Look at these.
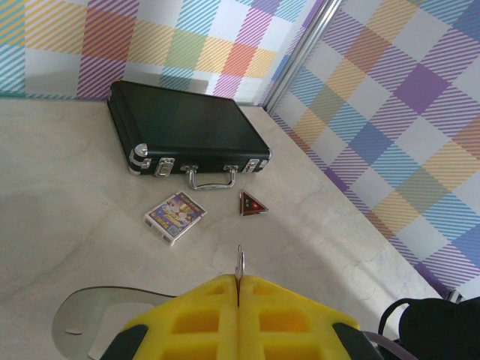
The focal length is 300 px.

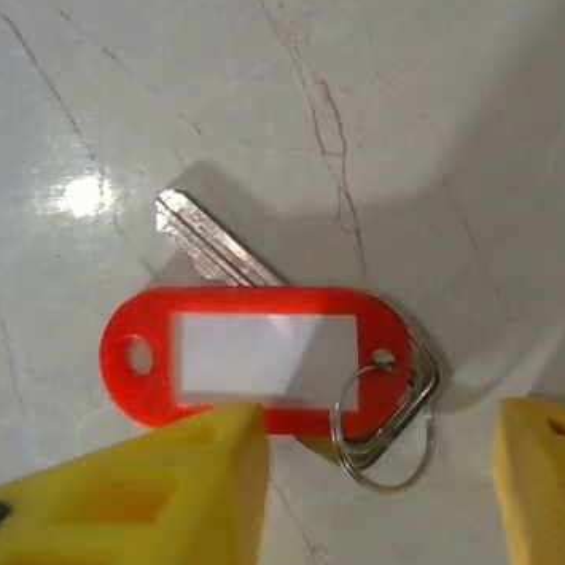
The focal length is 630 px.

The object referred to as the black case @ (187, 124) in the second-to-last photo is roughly 12.4 in long.
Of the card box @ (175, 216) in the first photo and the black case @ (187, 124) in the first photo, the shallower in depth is the card box.
